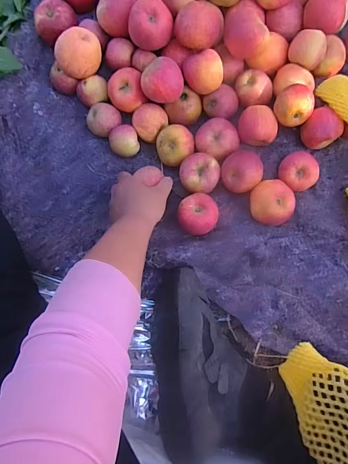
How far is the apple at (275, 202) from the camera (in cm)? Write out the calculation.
Edges: (272, 179), (272, 225)
Physical size ~ 8.1 cm
Size in the image = 225 - 179 = 46 px
Focal length ~ 350 px
Distance from the camera = focal length * physical size / size in the image = 350 * 8.1 / 46 = 61.6 cm
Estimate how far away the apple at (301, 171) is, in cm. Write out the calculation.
Edges: (277, 171), (319, 171)
Physical size ~ 7.6 cm
Size in the image = 319 - 277 = 42 px
Distance from the camera = focal length * physical size / size in the image = 350 * 7.6 / 42 = 63.3 cm
